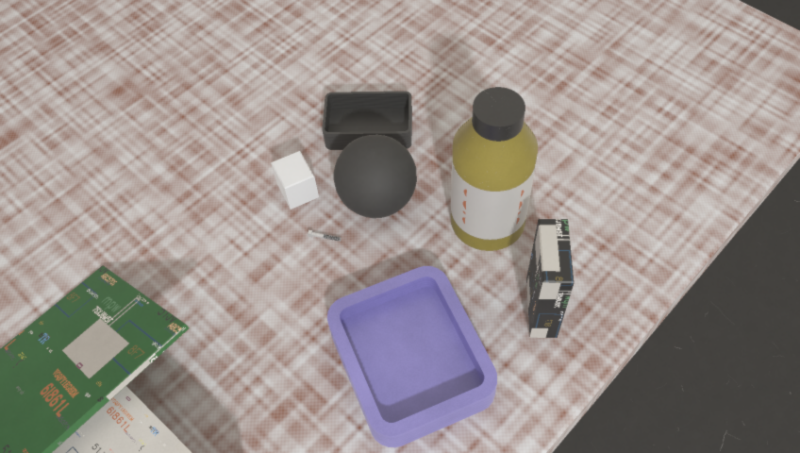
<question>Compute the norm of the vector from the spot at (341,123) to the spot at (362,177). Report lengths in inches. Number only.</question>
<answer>4.0</answer>
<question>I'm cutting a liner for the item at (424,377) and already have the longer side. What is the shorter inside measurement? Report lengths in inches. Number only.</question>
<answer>2.6</answer>
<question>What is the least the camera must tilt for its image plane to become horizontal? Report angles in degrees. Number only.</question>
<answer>33</answer>
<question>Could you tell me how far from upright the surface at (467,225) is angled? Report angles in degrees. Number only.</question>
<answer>0</answer>
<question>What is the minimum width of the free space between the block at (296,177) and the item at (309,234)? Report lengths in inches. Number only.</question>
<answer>0.9</answer>
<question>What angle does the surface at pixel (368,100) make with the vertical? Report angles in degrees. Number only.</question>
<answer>0</answer>
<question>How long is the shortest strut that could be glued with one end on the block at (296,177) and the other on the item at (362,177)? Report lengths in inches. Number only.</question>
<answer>0.6</answer>
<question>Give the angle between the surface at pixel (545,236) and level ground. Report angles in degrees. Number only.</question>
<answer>2</answer>
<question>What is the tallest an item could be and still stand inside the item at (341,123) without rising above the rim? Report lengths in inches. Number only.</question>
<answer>0.6</answer>
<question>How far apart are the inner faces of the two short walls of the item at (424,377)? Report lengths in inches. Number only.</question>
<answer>3.1</answer>
